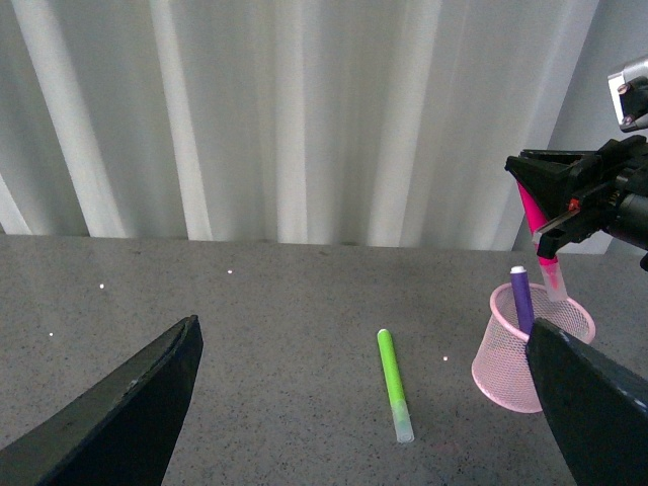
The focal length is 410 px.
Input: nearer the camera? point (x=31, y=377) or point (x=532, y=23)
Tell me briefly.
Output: Measured from the camera, the closer of point (x=31, y=377) and point (x=532, y=23) is point (x=31, y=377).
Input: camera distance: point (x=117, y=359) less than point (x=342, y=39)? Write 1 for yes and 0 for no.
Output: 1
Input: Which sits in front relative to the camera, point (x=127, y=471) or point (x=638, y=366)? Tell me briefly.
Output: Comparing point (x=127, y=471) and point (x=638, y=366), the smaller distance from the camera belongs to point (x=127, y=471).
